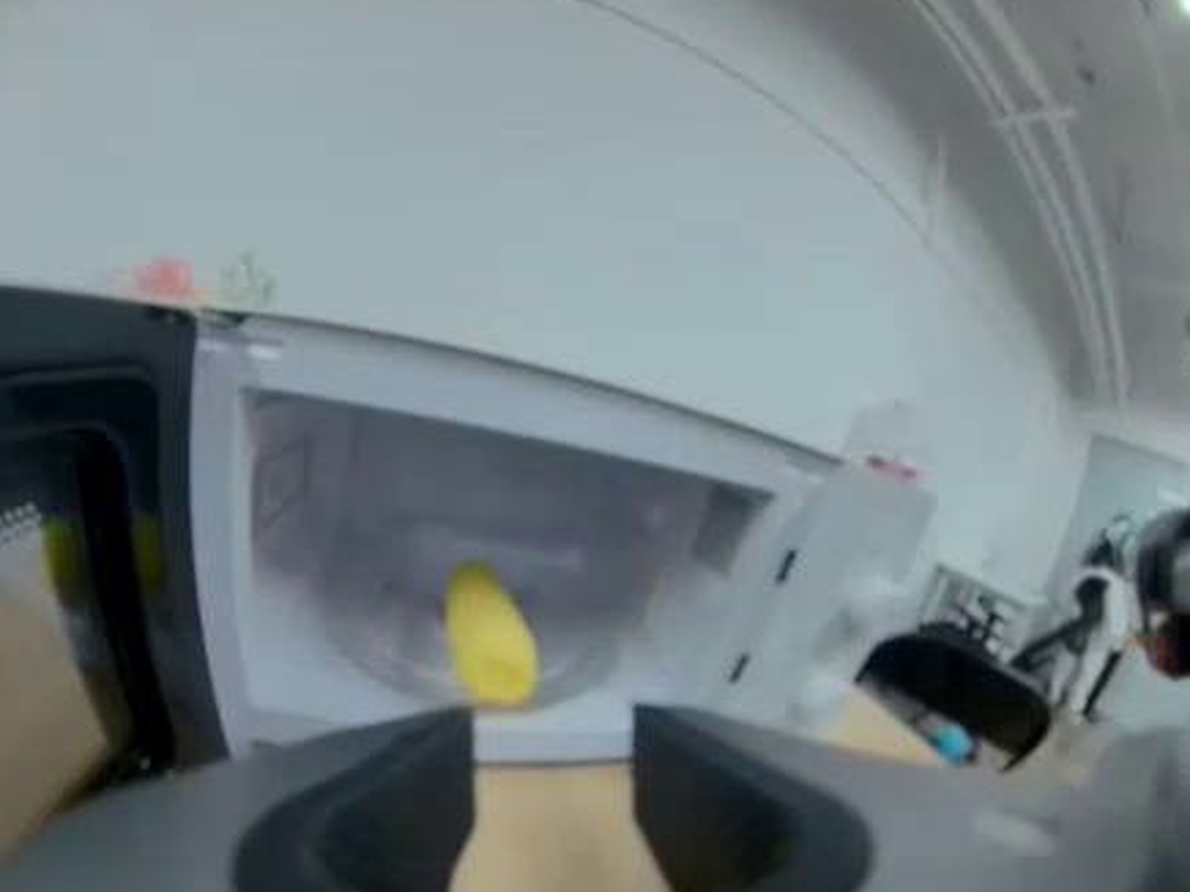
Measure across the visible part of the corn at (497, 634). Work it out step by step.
Real size ≈ 5.0 cm
Endpoints: (446, 644), (529, 629)
Size in the image = √((529 - 446)² + (644 - 629)²) = 84 px
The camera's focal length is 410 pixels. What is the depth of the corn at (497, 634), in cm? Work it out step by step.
Depth = focal length · real size / size in the image = 410 · 5.0 / 84 = 24.4 cm
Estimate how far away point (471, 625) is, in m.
0.240
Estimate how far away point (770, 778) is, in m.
0.065
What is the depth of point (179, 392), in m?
0.121
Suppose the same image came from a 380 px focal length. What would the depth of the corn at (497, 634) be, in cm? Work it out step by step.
Depth = focal length · real size / size in the image = 380 · 5.0 / 84 = 22.6 cm
